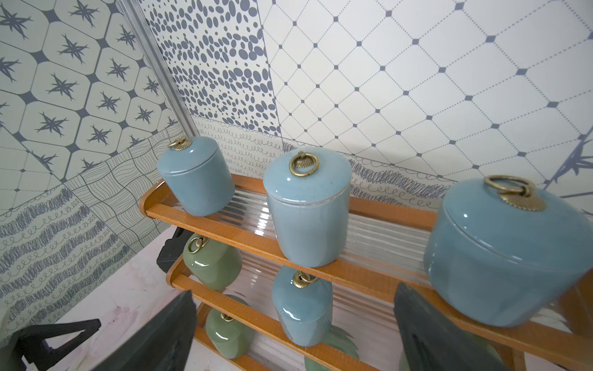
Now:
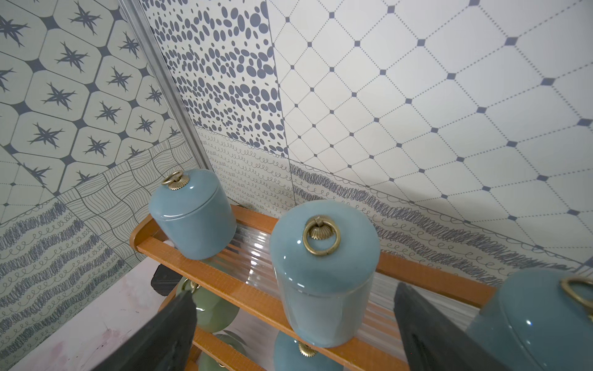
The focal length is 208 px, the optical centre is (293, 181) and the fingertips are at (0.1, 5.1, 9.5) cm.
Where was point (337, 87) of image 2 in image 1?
[320, 62]
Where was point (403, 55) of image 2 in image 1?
[374, 26]
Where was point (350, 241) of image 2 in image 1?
[327, 166]
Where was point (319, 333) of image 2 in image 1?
[307, 254]
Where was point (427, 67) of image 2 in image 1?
[395, 35]
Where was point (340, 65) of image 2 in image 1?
[322, 40]
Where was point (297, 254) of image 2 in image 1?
[285, 179]
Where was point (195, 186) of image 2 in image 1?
[197, 149]
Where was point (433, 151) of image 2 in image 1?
[406, 113]
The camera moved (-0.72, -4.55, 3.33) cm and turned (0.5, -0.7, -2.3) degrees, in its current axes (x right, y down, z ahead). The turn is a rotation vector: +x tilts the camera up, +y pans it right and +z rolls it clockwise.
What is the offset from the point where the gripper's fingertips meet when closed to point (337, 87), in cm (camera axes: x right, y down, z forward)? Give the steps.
Same point in image 1: (320, 62)
Lens distortion: small, but non-square pixels can throw off triangulation
Estimated depth ≈ 29.0 cm
Right of the camera ≈ 6.1 cm
Down from the camera ≈ -12.2 cm
From the fingertips = (right, down, depth) - fingertips = (6.1, -12.2, 29.0) - (0.1, 5.1, 9.5) = (6.0, -17.3, 19.5) cm
Is that point where the fingertips would close? no
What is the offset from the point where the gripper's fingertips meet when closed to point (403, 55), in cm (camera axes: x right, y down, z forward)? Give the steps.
Same point in image 1: (374, 26)
Lens distortion: small, but non-square pixels can throw off triangulation
Estimated depth ≈ 22.5 cm
Right of the camera ≈ 11.9 cm
Down from the camera ≈ -12.7 cm
From the fingertips = (right, down, depth) - fingertips = (11.9, -12.7, 22.5) - (0.1, 5.1, 9.5) = (11.8, -17.8, 13.0) cm
Is that point where the fingertips would close? no
